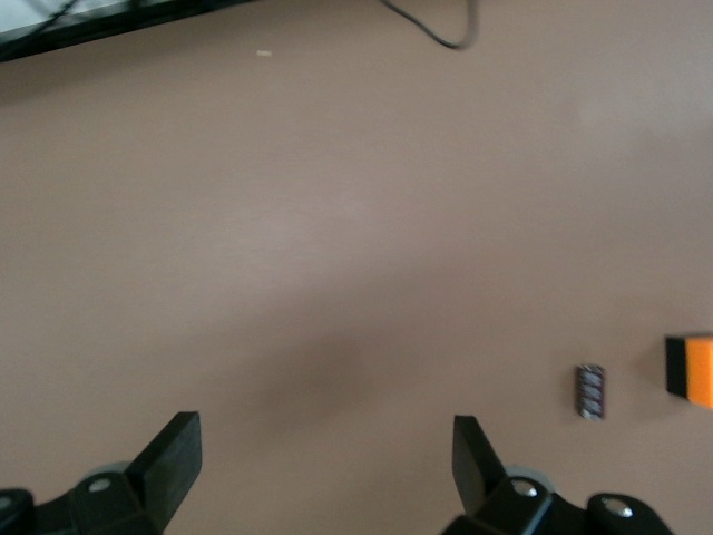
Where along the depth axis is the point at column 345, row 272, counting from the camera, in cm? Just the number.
49.9
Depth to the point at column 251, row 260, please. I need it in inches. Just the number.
19.1
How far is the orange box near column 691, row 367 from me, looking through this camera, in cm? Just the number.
52.3
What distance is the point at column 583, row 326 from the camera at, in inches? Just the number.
21.3
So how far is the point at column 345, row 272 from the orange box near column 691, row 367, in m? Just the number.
0.439
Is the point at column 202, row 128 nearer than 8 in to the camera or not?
no
